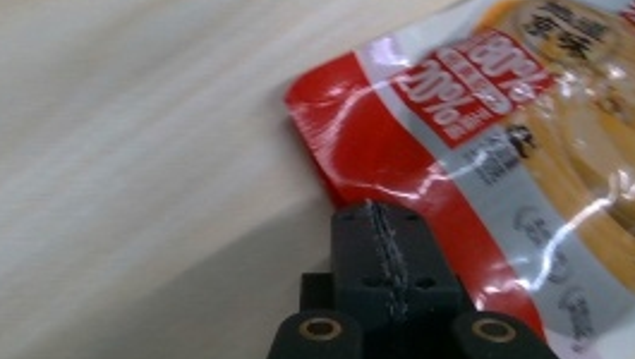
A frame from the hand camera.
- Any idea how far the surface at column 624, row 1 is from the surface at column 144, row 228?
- 5.3 inches
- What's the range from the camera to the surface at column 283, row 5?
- 5.1 inches
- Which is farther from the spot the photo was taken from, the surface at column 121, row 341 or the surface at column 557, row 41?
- The surface at column 557, row 41
